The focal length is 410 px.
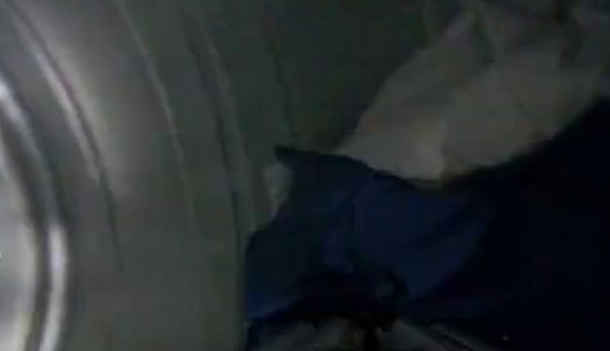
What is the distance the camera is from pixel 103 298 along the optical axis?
22.5cm

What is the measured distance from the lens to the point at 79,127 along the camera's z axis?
219 mm

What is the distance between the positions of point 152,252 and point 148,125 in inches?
2.61

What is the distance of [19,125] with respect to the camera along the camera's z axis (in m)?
0.22

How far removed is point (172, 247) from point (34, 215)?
0.235 ft

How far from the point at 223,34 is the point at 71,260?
0.14 metres

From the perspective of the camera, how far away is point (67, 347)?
22.6cm

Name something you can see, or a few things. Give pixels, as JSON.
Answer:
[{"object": "dark navy clothes", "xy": [372, 223]}, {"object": "pale cloth", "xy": [503, 91]}]

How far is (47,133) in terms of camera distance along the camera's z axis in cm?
21.9

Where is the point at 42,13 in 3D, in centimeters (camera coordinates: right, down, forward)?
(-12.3, -7.7, 20.8)

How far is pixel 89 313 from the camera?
226mm

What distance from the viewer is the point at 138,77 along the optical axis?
0.22 metres

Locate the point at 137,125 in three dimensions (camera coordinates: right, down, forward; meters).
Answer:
(-0.085, -0.026, 0.220)

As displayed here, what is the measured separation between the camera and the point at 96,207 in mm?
224
